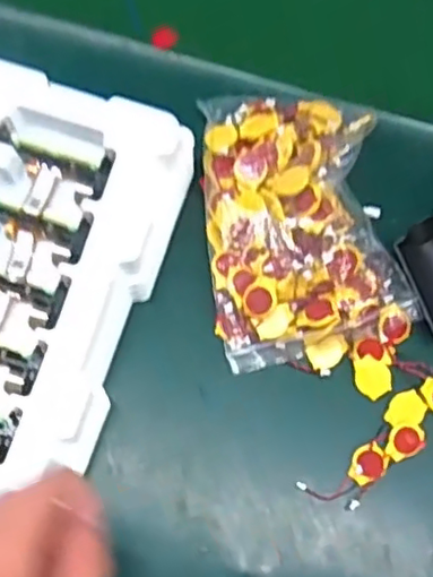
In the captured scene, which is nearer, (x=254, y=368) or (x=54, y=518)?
(x=54, y=518)

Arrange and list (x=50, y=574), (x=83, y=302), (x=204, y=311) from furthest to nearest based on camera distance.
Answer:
(x=204, y=311) > (x=83, y=302) > (x=50, y=574)

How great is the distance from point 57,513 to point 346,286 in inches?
8.94

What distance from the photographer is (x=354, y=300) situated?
40.4 centimetres

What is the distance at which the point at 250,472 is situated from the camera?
1.261ft

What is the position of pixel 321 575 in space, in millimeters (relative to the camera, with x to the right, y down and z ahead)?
(59, 159, 364)

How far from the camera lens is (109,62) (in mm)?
474

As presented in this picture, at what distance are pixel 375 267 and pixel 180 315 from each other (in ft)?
0.39

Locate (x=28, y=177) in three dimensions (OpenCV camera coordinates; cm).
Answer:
(-10.5, -6.0, 40.1)

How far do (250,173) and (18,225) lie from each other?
139 mm

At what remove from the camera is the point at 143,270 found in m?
0.40

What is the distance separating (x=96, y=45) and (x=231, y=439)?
0.27m

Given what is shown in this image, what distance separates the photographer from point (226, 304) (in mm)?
404

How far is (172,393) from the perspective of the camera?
0.40 m

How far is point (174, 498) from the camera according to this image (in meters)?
0.38

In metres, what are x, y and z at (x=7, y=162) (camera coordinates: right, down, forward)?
(-0.115, -0.067, 0.396)

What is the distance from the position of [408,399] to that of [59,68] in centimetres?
30.4

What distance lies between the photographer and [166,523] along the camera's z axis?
14.71 inches

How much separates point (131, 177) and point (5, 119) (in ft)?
0.26

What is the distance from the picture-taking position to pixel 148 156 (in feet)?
1.32

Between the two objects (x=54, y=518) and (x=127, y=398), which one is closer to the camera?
(x=54, y=518)

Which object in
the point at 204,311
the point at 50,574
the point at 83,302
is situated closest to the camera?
the point at 50,574

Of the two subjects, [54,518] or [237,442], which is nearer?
[54,518]
